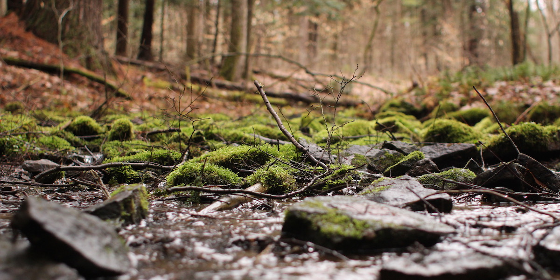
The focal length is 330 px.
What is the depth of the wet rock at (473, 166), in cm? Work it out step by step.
Edge pixels: (467, 161), (483, 171)
Actual size ≈ 19.8 cm
Apparent size = √((483 - 467)² + (171 - 161)²) = 19 px
Distance = focal length × actual size / apparent size = 330 × 19.8 / 19 = 343.9 cm
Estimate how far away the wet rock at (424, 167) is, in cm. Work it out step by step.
Edge pixels: (406, 173), (438, 167)
Actual size ≈ 33.5 cm
Apparent size = √((438 - 406)² + (173 - 167)²) = 33 px
Distance = focal length × actual size / apparent size = 330 × 33.5 / 33 = 335.0 cm
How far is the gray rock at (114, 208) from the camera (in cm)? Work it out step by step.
Edge pixels: (87, 210), (148, 202)
Actual size ≈ 38.5 cm
Apparent size = √((148 - 87)² + (210 - 202)²) = 62 px
Distance = focal length × actual size / apparent size = 330 × 38.5 / 62 = 204.9 cm
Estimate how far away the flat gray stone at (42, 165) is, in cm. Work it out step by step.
Edge pixels: (22, 167), (58, 164)
Actual size ≈ 38.5 cm
Apparent size = √((58 - 22)² + (167 - 164)²) = 36 px
Distance = focal length × actual size / apparent size = 330 × 38.5 / 36 = 352.9 cm
